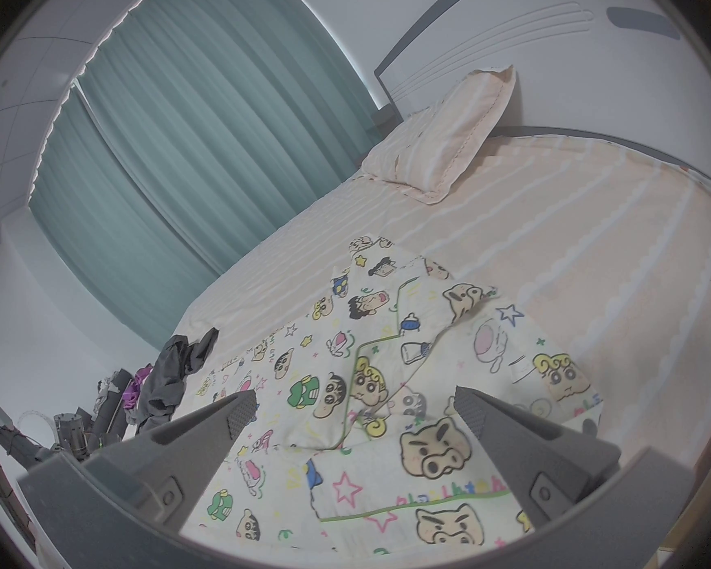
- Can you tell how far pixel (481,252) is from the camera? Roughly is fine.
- 10 inches
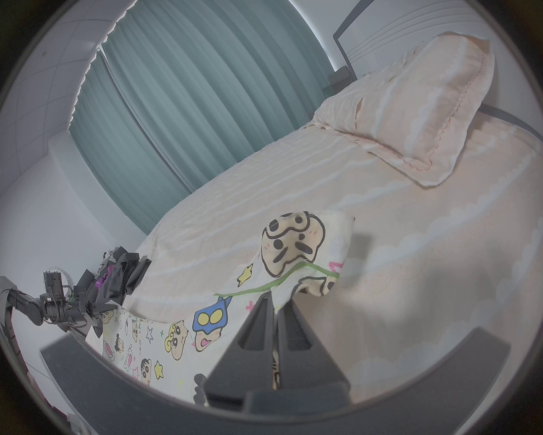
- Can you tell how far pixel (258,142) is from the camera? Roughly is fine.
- 47 inches
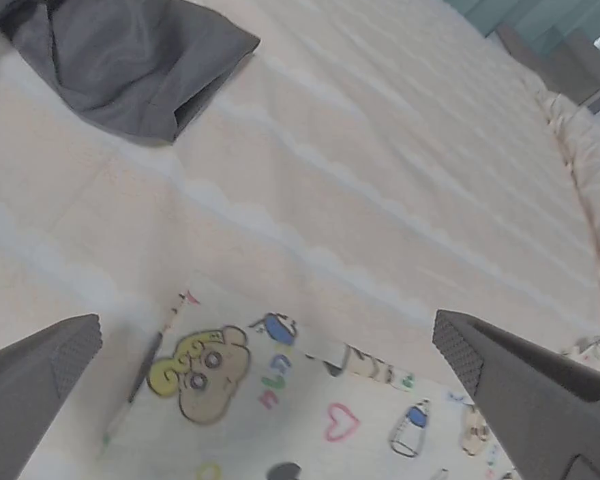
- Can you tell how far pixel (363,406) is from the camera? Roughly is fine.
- 8 inches
